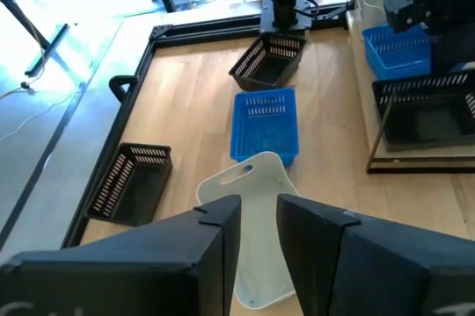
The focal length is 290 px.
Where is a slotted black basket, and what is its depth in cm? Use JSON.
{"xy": [438, 118], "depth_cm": 45.1}
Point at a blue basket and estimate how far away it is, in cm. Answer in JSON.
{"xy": [264, 115], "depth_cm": 59.9}
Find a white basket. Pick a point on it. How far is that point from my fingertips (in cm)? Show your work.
Where the fingertips would meet: pixel (259, 211), depth ~ 11.0 cm
White basket: pixel (254, 179), depth ~ 49.3 cm
Forward = object depth - fingertip depth = 49.3 - 11.0 = 38.3 cm
Right of the fingertips ~ 2.7 cm
Down from the fingertips ~ 1.2 cm
Distance = sqrt(forward**2 + right**2 + down**2) = sqrt(38.3**2 + 2.7**2 + 1.2**2) = 38.4 cm
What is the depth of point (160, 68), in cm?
78.8
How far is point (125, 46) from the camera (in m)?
2.727
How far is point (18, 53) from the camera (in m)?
3.060
